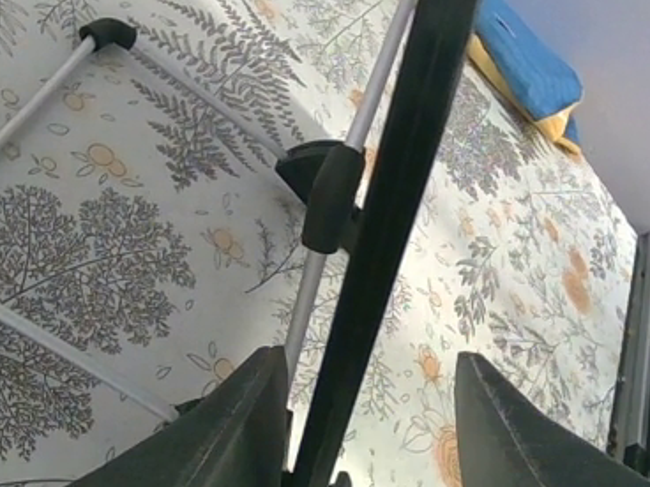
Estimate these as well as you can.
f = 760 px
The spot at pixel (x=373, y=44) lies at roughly 0.526 meters from the camera.
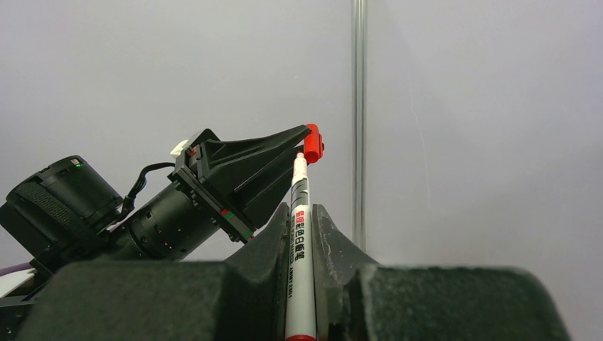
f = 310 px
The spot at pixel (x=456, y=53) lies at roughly 0.695 meters from the camera.
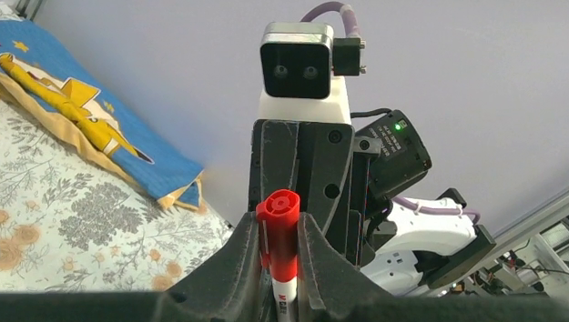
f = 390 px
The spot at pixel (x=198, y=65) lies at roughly 0.811 meters from the camera.
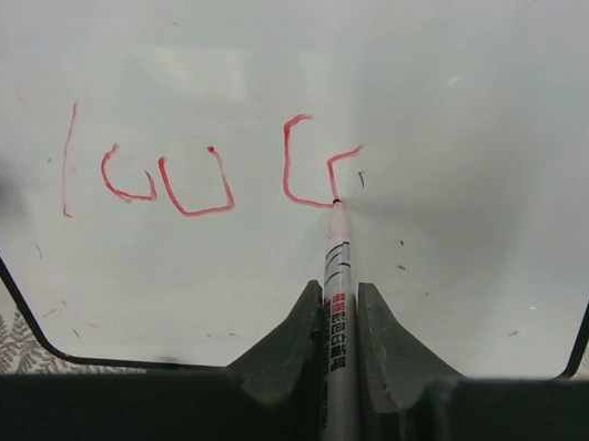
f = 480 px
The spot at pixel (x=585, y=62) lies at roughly 0.150 meters from the camera.
